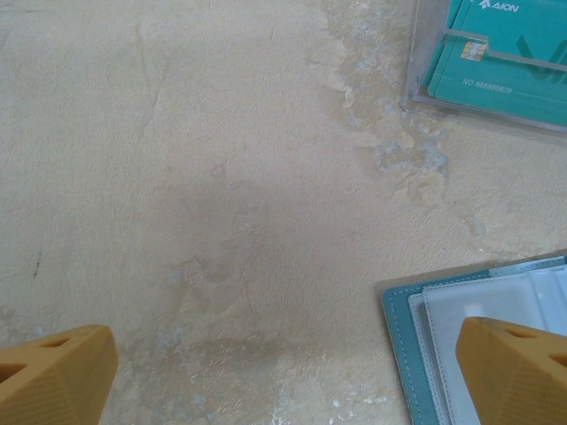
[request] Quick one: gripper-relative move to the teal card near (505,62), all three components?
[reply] Right by 11.8 centimeters, then up by 6.3 centimeters, then forward by 12.9 centimeters
